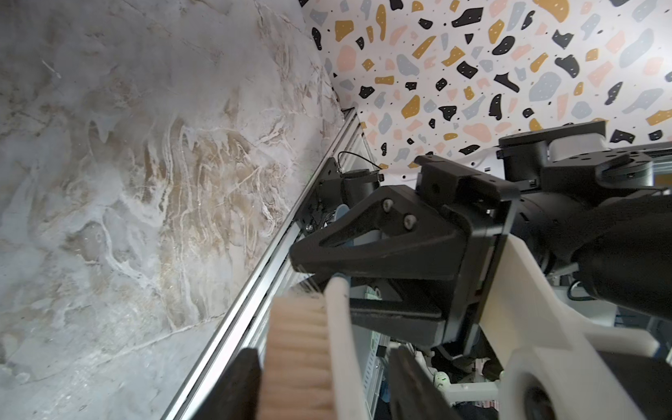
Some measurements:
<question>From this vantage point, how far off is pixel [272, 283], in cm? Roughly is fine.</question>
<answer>about 46 cm</answer>
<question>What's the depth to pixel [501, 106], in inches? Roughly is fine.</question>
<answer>about 26 in</answer>
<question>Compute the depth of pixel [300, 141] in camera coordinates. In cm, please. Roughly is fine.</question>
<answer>about 55 cm</answer>
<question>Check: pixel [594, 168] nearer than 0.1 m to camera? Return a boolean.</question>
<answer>false</answer>
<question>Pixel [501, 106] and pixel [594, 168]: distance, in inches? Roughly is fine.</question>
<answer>about 22 in</answer>
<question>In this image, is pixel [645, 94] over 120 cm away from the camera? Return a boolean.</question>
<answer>false</answer>
